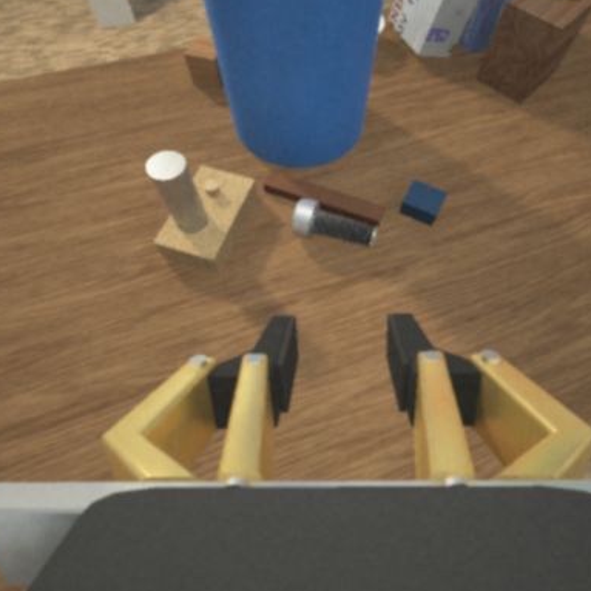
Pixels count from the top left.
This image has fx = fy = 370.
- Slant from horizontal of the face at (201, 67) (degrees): 90
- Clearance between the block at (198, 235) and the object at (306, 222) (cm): 4.4
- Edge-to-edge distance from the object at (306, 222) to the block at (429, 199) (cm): 3.7
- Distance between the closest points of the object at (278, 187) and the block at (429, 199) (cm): 1.3
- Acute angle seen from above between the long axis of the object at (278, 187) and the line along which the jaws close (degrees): 21
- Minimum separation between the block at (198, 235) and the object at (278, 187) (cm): 0.8
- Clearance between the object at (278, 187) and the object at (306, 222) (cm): 1.0
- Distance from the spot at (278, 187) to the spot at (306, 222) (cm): 5.8
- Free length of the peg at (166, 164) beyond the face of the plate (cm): 5.7
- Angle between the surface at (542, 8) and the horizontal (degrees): 1
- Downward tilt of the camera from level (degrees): 63
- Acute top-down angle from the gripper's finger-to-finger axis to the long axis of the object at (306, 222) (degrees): 18
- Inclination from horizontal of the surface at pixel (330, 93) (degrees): 89
